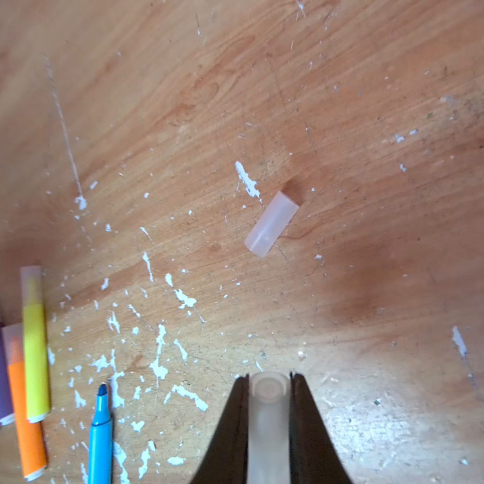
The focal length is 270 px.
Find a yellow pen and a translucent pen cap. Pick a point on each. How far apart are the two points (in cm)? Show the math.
Yellow pen: at (35, 357), depth ≈ 25.7 cm
Translucent pen cap: at (280, 210), depth ≈ 15.9 cm
Offset in the image plane ≈ 25.9 cm
Depth offset = 25.7 − 15.9 = 9.8 cm
Distance = √(offset in the image plane² + depth offset²) = √(25.9² + 9.8²) = 27.7 cm
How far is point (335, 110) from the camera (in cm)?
15.7
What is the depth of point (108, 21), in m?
0.251
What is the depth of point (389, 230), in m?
0.141
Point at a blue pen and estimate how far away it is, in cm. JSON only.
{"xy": [100, 452], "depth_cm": 21.1}
